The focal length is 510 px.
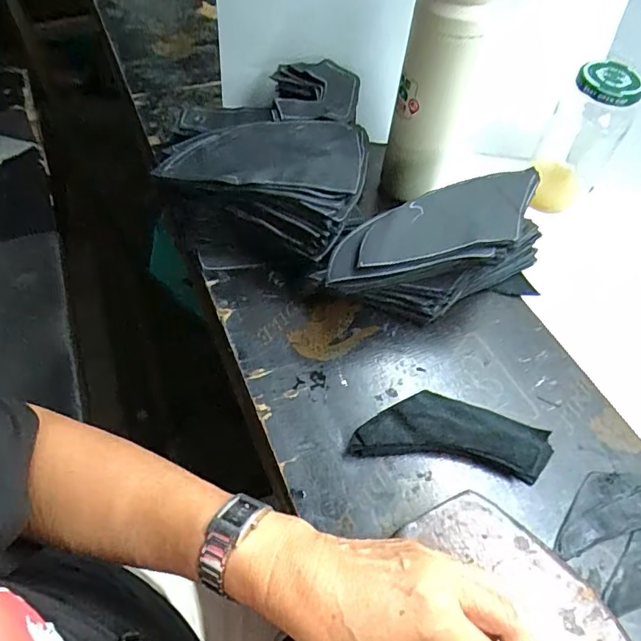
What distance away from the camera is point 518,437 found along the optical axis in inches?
14.87

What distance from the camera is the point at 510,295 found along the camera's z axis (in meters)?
0.47

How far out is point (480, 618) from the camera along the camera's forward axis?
10.67 inches

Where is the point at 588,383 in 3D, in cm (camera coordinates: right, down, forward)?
(22.7, 5.3, 42.8)

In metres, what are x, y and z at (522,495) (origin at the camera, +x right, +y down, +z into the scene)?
(0.150, 0.130, 0.375)

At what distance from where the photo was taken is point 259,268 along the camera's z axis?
0.47 m

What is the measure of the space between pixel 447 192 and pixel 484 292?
0.11 meters

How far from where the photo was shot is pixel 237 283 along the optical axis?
1.529 feet

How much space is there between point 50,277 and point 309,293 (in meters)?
0.49

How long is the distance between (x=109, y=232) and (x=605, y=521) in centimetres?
143.6

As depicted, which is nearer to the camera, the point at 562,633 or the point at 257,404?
the point at 562,633

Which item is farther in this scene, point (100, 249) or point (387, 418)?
point (100, 249)

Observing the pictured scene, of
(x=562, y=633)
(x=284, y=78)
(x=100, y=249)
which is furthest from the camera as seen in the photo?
(x=100, y=249)

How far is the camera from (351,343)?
437 mm

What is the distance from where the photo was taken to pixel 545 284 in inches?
19.21

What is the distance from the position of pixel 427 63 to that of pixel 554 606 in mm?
398

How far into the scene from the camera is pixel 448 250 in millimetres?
388

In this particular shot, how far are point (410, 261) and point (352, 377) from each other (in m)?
0.11

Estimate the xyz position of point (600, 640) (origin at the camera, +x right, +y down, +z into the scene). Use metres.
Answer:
(0.169, 0.194, 0.306)

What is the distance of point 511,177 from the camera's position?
0.43 m

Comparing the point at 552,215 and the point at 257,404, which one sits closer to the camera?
the point at 257,404

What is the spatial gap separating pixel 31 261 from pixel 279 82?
49.9cm

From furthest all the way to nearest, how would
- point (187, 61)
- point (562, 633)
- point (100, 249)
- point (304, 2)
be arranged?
point (100, 249) > point (187, 61) > point (304, 2) > point (562, 633)
